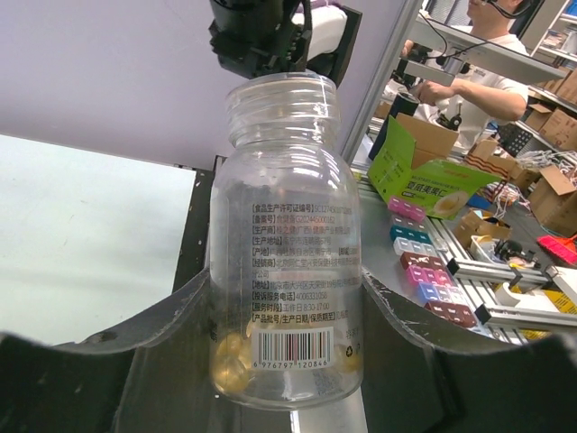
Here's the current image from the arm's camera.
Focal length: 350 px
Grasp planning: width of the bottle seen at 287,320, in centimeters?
Around 4.8 centimeters
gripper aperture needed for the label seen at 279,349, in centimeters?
Around 1.0 centimeters
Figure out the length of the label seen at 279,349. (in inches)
Around 0.9 inches
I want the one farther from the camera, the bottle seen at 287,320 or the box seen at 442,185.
The box
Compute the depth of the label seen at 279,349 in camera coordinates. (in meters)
Around 0.096 meters
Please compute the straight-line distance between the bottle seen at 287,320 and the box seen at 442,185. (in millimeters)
Around 843 millimeters
